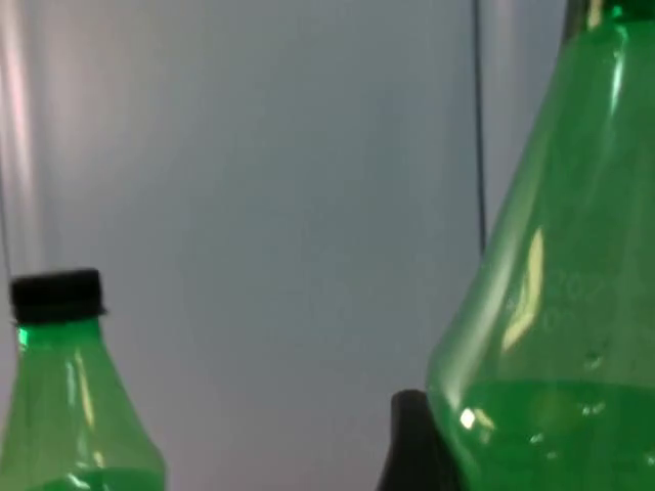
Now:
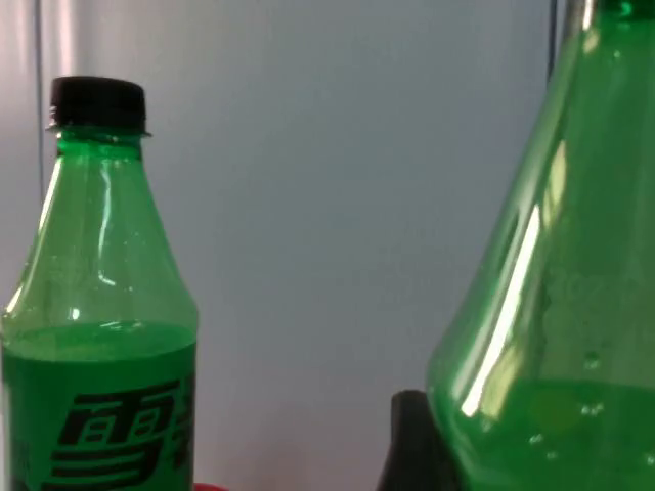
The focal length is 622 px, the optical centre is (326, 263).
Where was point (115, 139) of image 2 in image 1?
[73, 325]
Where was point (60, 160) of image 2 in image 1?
[25, 350]
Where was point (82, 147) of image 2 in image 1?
[44, 338]
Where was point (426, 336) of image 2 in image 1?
hidden
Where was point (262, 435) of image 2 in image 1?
out of view
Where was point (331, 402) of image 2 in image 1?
out of view
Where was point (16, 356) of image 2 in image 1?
out of view
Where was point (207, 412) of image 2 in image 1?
out of view
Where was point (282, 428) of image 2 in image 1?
out of view
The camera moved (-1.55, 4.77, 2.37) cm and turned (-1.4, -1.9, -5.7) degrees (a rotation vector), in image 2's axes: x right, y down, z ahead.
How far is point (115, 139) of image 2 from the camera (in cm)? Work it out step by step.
In image 1: (73, 325)
Lens distortion: small
With the camera's turn undone = (73, 325) rotated by (1.4, 1.9, 5.7) degrees = (93, 285)
Shift in y = 285 − 139 = 146 px
Pixels from centre = 285 − 263 = 22 px
Depth = (focal length × move down − pixels from centre × move ahead) ÷ shift = (622 × 4.77 − 22 × 2.37) ÷ 146 = (2966.94 − 52.14) ÷ 146 = 2914.8 ÷ 146 = 20.0 cm
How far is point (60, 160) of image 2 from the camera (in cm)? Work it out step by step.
In image 1: (25, 350)
Lens distortion: small
With the camera's turn undone = (25, 350) rotated by (1.4, 1.9, 5.7) degrees = (45, 305)
Shift in y = 305 − 160 = 145 px
Pixels from centre = 305 − 263 = 42 px
Depth = (focal length × move down − pixels from centre × move ahead) ÷ shift = (622 × 4.77 − 42 × 2.37) ÷ 145 = (2966.94 − 99.54) ÷ 145 = 2867.4 ÷ 145 = 19.8 cm
